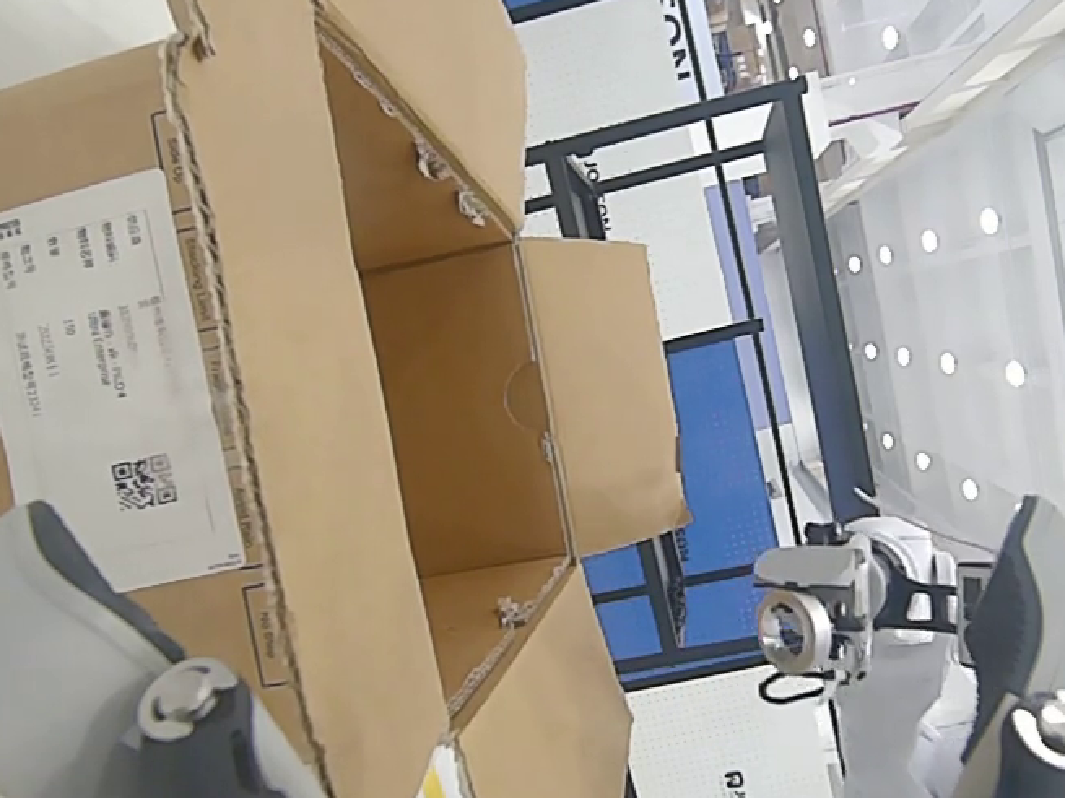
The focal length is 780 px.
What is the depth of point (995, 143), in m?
5.694
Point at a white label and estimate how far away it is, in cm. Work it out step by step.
Location: (82, 301)
Endpoints: (58, 195), (142, 587)
Size in pixels = √((142 - 58)² + (587 - 195)²) = 401 px
Physical size ≈ 12.8 cm
Depth = focal length × physical size / size in pixels = 780 × 12.8 / 401 = 24.9 cm
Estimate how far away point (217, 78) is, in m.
0.132
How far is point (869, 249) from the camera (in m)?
6.955
